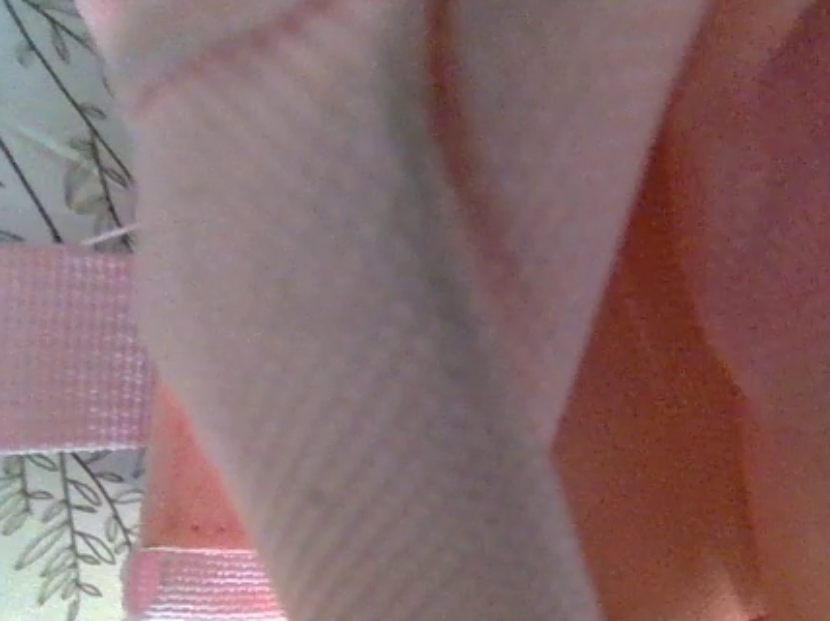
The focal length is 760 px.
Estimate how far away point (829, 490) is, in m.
0.078
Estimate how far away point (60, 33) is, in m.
0.095
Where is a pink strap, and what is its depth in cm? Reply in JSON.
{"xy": [20, 354], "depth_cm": 10.0}
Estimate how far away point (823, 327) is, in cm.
7.1
